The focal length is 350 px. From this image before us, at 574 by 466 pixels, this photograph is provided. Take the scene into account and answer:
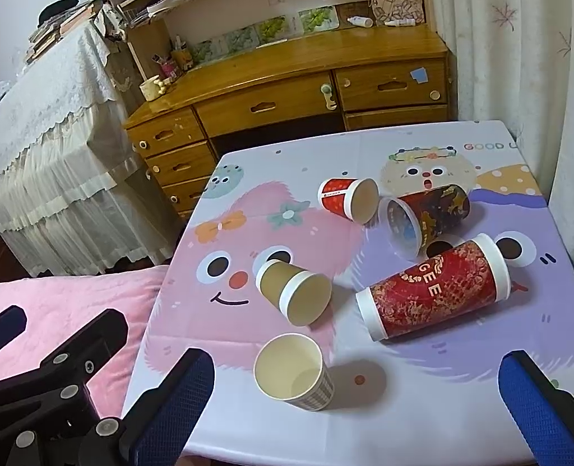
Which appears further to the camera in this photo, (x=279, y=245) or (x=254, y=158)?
(x=254, y=158)

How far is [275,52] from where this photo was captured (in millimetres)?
1255

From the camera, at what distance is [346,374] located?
0.39 meters

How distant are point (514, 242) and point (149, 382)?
0.60m

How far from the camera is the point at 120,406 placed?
63.6 cm

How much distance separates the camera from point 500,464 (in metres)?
0.25

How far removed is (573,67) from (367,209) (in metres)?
0.38

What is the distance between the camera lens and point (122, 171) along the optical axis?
1379 mm

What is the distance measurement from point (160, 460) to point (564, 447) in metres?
0.11

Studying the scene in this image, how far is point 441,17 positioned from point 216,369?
114.4cm

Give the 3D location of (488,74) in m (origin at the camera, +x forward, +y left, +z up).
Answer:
(0.584, -0.406, 0.351)

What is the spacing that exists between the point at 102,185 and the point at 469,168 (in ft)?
4.59

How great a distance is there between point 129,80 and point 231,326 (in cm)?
133.4

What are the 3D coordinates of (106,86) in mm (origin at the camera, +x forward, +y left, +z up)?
(1236, 800, 625)

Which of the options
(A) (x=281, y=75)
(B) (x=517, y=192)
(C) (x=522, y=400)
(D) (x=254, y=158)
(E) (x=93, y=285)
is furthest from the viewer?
(A) (x=281, y=75)

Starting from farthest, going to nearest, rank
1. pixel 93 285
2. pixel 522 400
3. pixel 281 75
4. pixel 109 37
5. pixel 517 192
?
pixel 109 37, pixel 281 75, pixel 93 285, pixel 517 192, pixel 522 400

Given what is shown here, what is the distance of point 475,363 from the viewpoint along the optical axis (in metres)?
0.34

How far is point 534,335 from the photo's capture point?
327 millimetres

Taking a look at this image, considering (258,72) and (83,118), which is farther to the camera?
(83,118)

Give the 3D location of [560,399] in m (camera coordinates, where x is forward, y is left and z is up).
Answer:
(0.063, -0.072, -0.045)

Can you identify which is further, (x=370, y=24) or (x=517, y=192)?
(x=370, y=24)

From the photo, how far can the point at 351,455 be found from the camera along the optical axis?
12.55 inches

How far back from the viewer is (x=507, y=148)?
1.871ft
